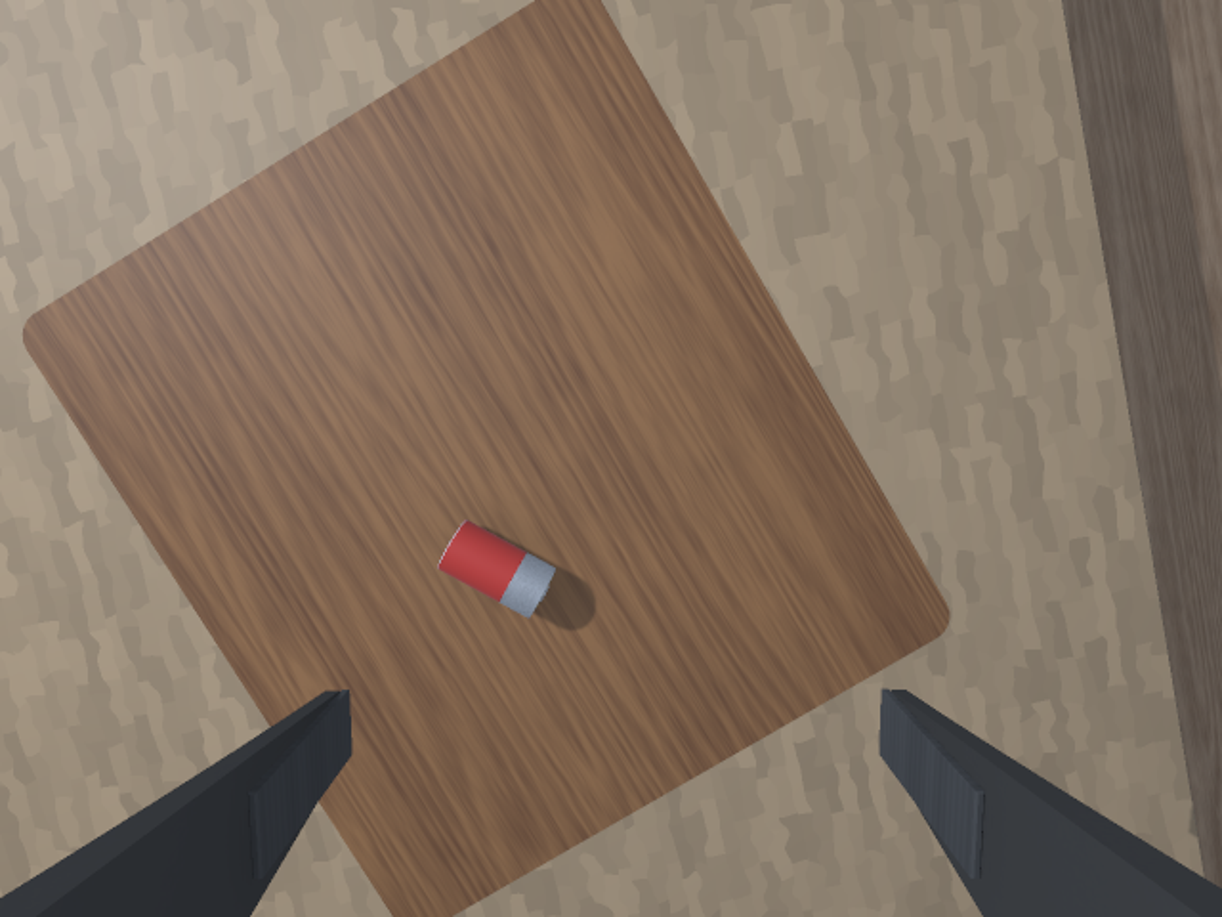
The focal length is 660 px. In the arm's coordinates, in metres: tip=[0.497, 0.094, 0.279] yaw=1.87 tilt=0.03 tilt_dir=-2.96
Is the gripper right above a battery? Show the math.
Battery: pixel (497, 568)
Going straight down, the gripper lands at: (612, 518)
Offset right in the image ≈ -0.066 m
Offset up in the image ≈ -0.024 m
Image right, in the arm's axes = (cos(yaw), sin(yaw)) = (cos(1.87), sin(1.87)) = (-0.295, 0.956)
Image up, in the arm's axes = (-sin(yaw), cos(yaw)) = (-0.956, -0.295)
Move = offset right × image right + offset up × image up = -0.066 × (-0.295, 0.956) + (-0.024) × (-0.956, -0.295) = (0.042, -0.056) m
Goal = tip + move = (0.497, 0.094) + (0.042, -0.056) = (0.539, 0.038) m
Length of the move = √(0.042² + (-0.056)²) = 0.070 m
Lined up (within 0.02 m)? 0.070 ≥ 0.02, so no
